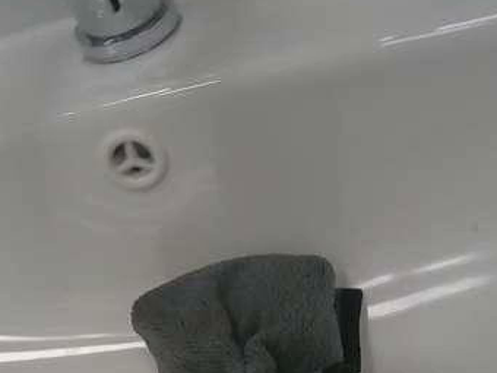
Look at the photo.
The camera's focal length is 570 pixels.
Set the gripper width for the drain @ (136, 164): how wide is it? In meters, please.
Approx. 0.026 m.
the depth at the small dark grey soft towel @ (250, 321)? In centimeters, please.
Approx. 22.8 cm.
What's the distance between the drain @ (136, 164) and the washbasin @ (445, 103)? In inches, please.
Approx. 4.8 in.
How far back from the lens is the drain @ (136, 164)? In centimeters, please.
Approx. 23.8 cm.
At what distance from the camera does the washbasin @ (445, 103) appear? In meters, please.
Approx. 0.208 m.
